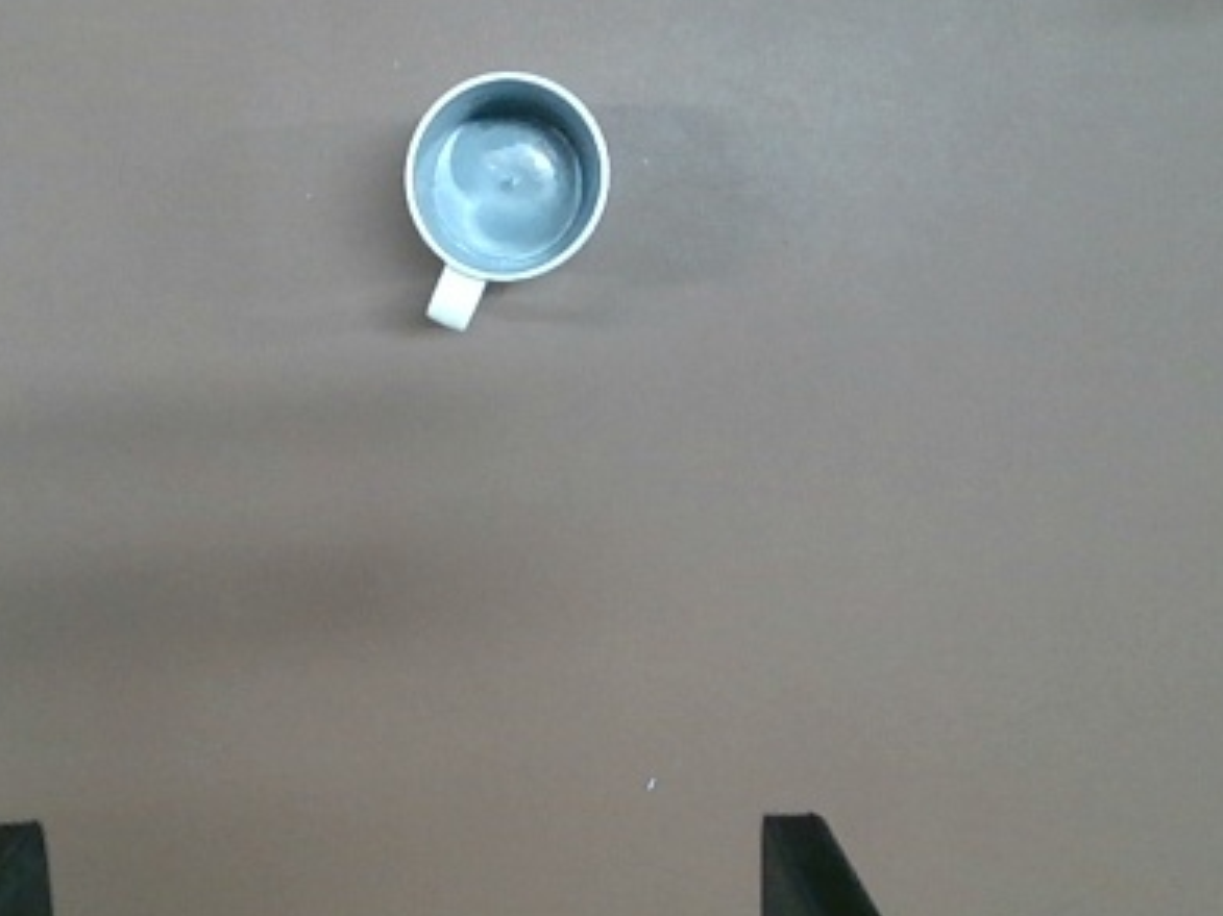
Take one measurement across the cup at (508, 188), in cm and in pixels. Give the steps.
Real size ≈ 9.4 cm
Edge pixels: (487, 76), (526, 276)
Size in pixels = √((526 − 487)² + (276 − 76)²) = 204 px
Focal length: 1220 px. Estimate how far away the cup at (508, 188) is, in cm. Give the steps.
Distance from the camera = focal length × real size / size in pixels = 1220 × 9.4 / 204 = 56.2 cm
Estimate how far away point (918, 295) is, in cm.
57.8
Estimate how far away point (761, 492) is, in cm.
59.4
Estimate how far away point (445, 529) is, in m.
0.601
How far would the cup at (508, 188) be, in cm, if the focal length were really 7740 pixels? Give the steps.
Distance from the camera = focal length × real size / size in pixels = 7740 × 9.4 / 204 = 356.6 cm
